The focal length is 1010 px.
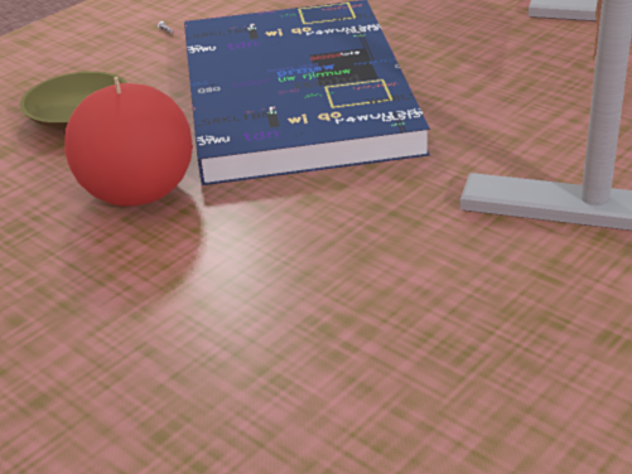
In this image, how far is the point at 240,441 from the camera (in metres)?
0.49

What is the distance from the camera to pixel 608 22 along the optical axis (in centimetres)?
54.5

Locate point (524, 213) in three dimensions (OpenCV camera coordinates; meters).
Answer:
(0.128, -0.014, 0.623)

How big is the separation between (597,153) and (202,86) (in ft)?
1.00

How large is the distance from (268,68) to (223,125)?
8.9cm

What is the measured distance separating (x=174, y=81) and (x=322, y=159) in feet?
0.61

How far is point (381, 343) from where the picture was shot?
541mm

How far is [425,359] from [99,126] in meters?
0.25

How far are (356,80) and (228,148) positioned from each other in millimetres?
125

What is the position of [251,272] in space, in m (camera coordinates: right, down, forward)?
(-0.038, 0.021, 0.599)

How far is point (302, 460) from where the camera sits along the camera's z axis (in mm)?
477

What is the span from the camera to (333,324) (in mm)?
556

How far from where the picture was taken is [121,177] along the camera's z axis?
2.043 ft

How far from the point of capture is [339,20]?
2.738 ft

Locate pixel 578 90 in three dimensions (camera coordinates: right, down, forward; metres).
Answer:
(0.196, -0.110, 0.756)

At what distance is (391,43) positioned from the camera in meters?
0.84

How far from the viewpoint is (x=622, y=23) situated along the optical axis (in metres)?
0.54

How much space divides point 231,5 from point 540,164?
379 mm
